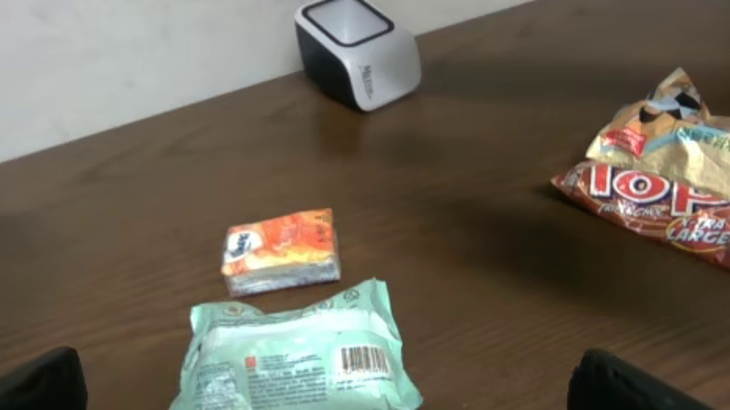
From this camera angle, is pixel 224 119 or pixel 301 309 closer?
pixel 301 309

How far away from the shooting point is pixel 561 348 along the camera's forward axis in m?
0.278

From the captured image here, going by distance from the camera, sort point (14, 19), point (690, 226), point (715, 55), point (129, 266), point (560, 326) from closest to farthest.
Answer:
point (560, 326)
point (690, 226)
point (129, 266)
point (14, 19)
point (715, 55)

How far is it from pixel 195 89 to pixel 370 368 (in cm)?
43.8

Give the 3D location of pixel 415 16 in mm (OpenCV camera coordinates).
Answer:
(64, -241, 653)

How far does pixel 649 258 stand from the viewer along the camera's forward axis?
32.3 centimetres

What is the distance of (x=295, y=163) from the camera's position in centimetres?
45.1

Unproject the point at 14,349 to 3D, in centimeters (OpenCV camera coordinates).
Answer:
(-22.7, 9.4, 31.1)

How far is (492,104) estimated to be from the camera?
1.630ft

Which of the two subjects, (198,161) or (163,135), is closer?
(198,161)

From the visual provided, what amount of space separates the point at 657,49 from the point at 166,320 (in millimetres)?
545

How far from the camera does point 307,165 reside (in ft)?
1.472

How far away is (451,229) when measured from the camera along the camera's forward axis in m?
0.361

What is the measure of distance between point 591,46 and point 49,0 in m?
0.571

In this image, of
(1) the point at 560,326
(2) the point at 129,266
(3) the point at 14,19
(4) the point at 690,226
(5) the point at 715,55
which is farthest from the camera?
(5) the point at 715,55

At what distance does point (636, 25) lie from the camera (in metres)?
0.606

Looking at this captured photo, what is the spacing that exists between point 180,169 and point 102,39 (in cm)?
18.0

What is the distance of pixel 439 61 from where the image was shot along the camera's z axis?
0.593 meters

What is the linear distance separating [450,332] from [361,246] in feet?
0.305

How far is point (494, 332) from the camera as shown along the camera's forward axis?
290 mm

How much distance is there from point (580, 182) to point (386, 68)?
22.4 centimetres

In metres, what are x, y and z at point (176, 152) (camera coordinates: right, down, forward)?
(-0.188, -0.052, 0.492)

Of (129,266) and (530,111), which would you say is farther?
(530,111)
